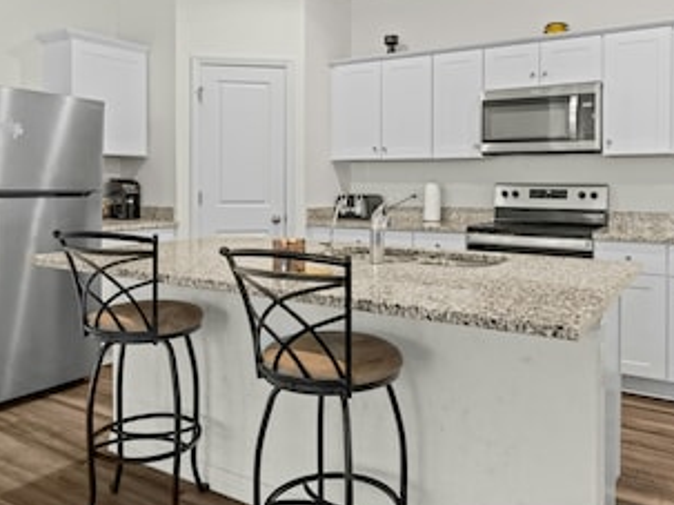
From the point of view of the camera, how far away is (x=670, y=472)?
8.80 feet

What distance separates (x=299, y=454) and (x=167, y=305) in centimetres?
69

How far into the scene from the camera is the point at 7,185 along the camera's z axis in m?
3.41

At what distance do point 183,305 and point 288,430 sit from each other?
0.57 meters

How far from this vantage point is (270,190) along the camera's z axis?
4699mm

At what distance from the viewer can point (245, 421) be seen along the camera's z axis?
240cm

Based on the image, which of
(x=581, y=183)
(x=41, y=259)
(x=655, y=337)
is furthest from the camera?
(x=581, y=183)

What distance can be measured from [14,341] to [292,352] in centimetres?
244

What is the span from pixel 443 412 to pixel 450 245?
251 centimetres

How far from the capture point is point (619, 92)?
374 centimetres

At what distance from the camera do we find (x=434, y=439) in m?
1.94

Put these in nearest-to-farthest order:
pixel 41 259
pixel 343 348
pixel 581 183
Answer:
pixel 343 348, pixel 41 259, pixel 581 183

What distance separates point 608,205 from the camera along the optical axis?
13.3 ft

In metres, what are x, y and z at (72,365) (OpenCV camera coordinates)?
(-1.56, 0.65, 3.83)

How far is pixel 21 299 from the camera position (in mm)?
3535

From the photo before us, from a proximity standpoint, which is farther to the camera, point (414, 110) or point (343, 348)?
point (414, 110)

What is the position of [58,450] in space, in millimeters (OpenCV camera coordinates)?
(-1247, 875, 2950)

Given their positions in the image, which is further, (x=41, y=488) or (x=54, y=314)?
(x=54, y=314)

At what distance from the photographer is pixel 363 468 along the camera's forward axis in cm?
208

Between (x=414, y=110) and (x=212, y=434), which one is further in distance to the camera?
(x=414, y=110)

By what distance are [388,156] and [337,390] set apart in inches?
128

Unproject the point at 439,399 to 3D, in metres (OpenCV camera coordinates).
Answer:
(0.31, 0.43, 1.92)

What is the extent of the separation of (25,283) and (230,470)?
5.98ft
